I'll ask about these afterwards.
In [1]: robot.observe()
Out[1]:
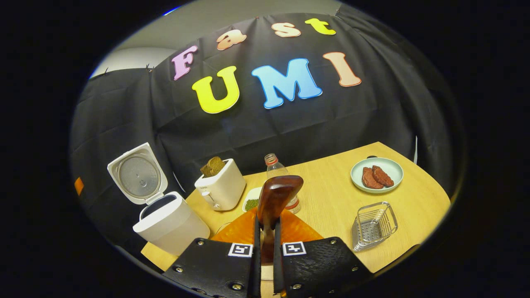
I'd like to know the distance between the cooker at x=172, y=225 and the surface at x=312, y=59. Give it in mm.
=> I get 1064 mm.
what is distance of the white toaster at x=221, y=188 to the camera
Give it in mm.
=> Its depth is about 455 mm.
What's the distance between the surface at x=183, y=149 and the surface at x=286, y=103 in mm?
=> Approximately 804 mm.
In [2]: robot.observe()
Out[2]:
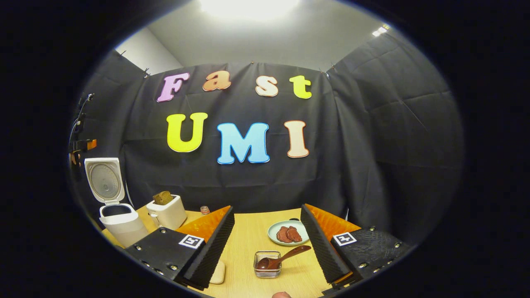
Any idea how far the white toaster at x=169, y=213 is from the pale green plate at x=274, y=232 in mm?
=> Somewhere around 492 mm.
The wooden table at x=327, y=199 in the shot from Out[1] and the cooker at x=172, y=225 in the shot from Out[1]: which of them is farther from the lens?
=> It's the wooden table.
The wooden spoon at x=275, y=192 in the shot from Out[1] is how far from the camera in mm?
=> 83 mm from the camera.
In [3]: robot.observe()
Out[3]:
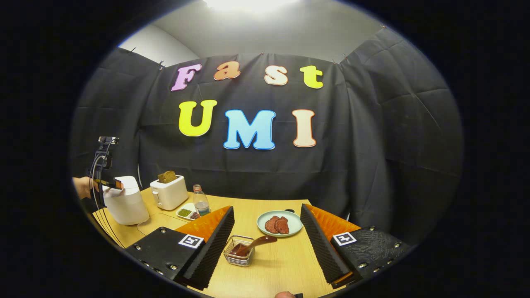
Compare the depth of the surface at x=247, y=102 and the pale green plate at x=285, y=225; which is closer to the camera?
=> It looks like the pale green plate at x=285, y=225 is nearer.
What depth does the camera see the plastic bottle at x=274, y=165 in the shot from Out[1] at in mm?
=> Depth: 333 mm.
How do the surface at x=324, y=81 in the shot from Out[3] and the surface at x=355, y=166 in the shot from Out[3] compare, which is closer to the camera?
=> Should be the surface at x=355, y=166 in the shot from Out[3].
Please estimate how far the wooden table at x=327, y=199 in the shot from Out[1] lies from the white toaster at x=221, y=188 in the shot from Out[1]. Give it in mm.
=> It's about 373 mm.
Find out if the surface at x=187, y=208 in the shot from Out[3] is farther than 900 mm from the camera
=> no
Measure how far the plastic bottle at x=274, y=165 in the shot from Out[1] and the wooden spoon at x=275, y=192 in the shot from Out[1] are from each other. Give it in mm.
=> About 250 mm, straight-line.
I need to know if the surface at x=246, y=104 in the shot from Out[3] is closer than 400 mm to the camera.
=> no
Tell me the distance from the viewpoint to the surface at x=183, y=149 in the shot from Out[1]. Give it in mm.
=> That's 869 mm.
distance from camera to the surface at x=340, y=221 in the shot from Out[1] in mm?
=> Roughly 269 mm from the viewpoint.
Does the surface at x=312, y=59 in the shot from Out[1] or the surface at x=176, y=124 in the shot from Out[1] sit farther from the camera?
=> The surface at x=176, y=124 in the shot from Out[1] lies farther out.
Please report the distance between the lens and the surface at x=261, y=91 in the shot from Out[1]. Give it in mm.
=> 697 mm, roughly.
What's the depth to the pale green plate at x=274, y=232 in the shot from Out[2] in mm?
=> Roughly 492 mm from the viewpoint.
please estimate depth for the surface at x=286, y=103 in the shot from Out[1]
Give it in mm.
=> Roughly 699 mm from the viewpoint.
